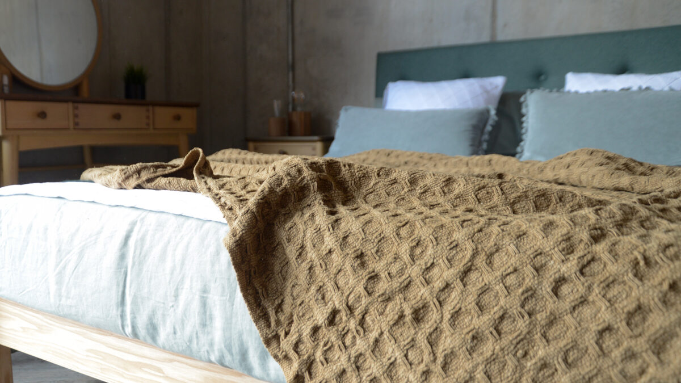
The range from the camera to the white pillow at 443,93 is 367 centimeters.
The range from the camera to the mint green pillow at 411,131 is 339 centimeters.
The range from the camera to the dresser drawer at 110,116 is 398 centimeters.
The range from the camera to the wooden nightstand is 431 centimeters.
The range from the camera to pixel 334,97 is 475 centimeters.
